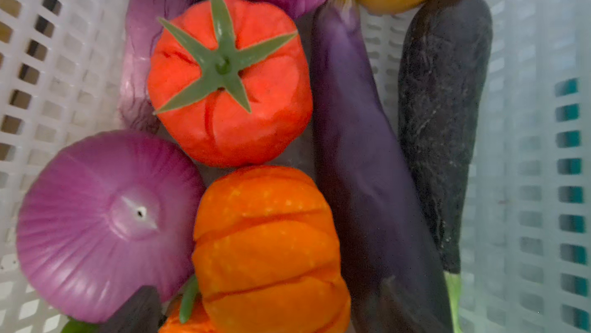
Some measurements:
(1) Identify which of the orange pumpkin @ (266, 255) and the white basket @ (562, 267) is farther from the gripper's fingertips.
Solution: The white basket
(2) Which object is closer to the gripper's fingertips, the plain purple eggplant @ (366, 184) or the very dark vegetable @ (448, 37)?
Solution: The plain purple eggplant
